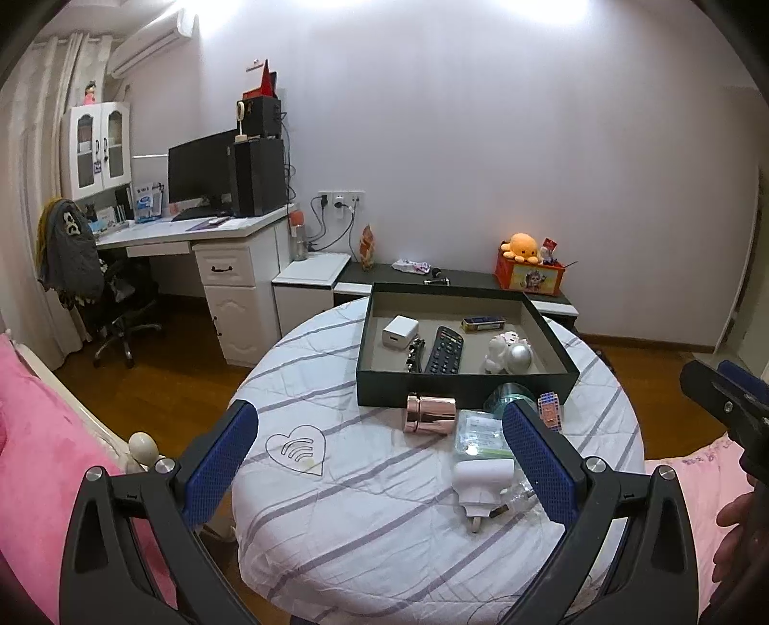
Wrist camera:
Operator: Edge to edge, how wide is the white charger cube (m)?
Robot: A gripper closing on the white charger cube needs an opening of about 0.051 m.
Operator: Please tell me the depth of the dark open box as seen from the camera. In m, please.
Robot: In camera coordinates, the dark open box has a depth of 0.322 m.
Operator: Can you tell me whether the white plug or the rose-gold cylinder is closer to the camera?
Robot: Of the white plug and the rose-gold cylinder, nearest the camera position is the white plug.
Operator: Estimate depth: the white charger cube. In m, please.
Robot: Along the camera's viewing axis, the white charger cube is 0.440 m out.
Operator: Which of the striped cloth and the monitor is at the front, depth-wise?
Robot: Depth-wise, of the striped cloth and the monitor, the nearer is the striped cloth.
